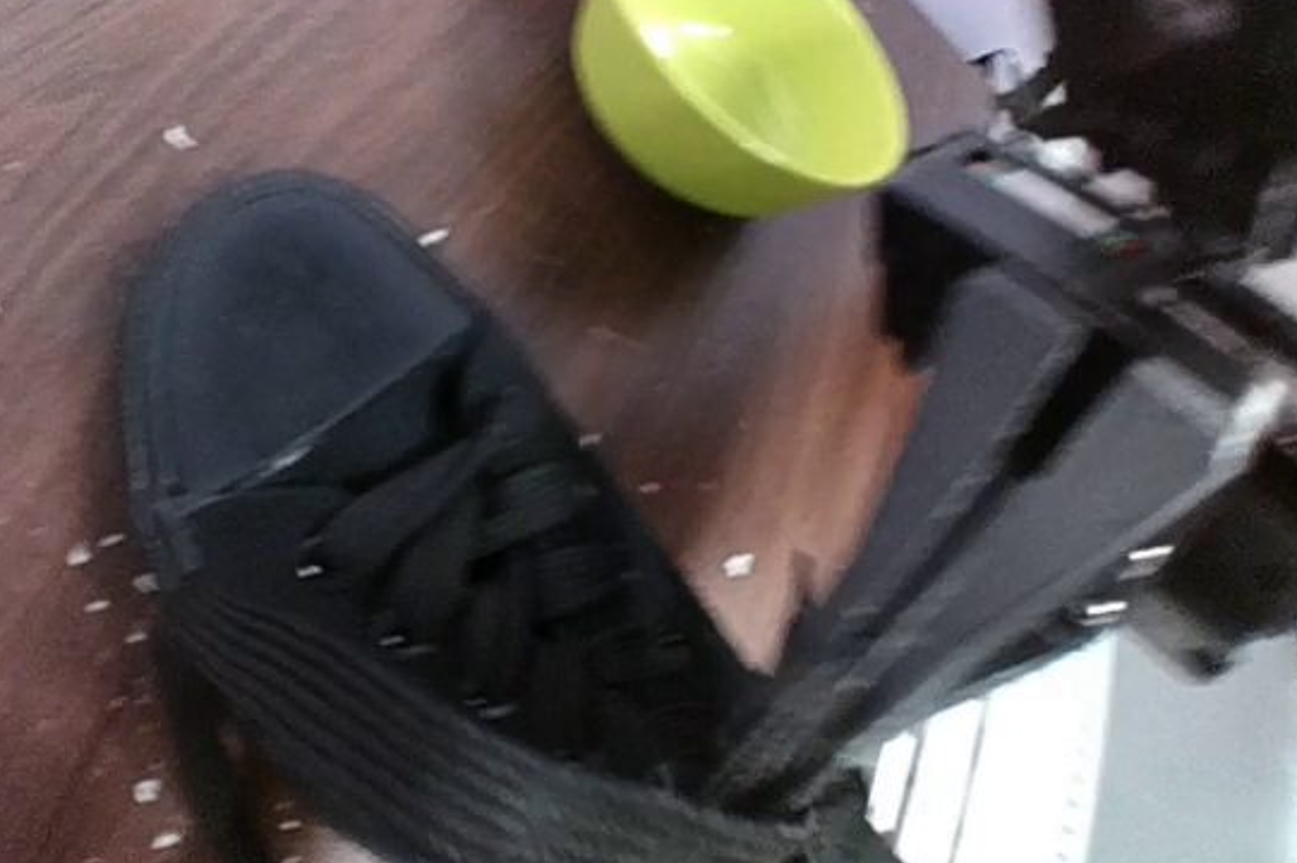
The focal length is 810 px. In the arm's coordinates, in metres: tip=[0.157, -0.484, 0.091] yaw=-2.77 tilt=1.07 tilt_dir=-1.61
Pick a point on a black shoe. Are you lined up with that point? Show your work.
Black shoe: pixel (420, 595)
Where the gripper would land if it went straight down: (483, 784)
Error right in the picture ≈ -0.028 m
Error up in the picture ≈ 0.029 m
Picture right, in the arm's axes = (cos(yaw), sin(yaw)) = (cos(-2.77), sin(-2.77)) = (-0.932, -0.363)
Picture up, in the arm's axes = (-sin(yaw), cos(yaw)) = (0.363, -0.932)
Move = error right × picture right + error up × picture up = -0.028 × (-0.932, -0.363) + 0.029 × (0.363, -0.932) = (0.037, -0.017) m
Goal = tip + move = (0.157, -0.484) + (0.037, -0.017) = (0.194, -0.501) m
Distance to move = √(0.037² + (-0.017)²) = 0.041 m
Lined up (within 0.02 m)? 0.041 ≥ 0.02, so no
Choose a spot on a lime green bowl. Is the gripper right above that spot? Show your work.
Lime green bowl: pixel (734, 73)
Where the gripper would land if it went straight down: (483, 784)
Error right in the picture ≈ 0.054 m
Error up in the picture ≈ 0.229 m
Picture right, in the arm's axes = (cos(yaw), sin(yaw)) = (cos(-2.77), sin(-2.77)) = (-0.932, -0.363)
Picture up, in the arm's axes = (-sin(yaw), cos(yaw)) = (0.363, -0.932)
Move = error right × picture right + error up × picture up = 0.054 × (-0.932, -0.363) + 0.229 × (0.363, -0.932) = (0.033, -0.233) m
Goal = tip + move = (0.157, -0.484) + (0.033, -0.233) = (0.190, -0.717) m
Distance to move = √(0.033² + (-0.233)²) = 0.235 m
Lined up (within 0.02 m)? 0.235 ≥ 0.02, so no
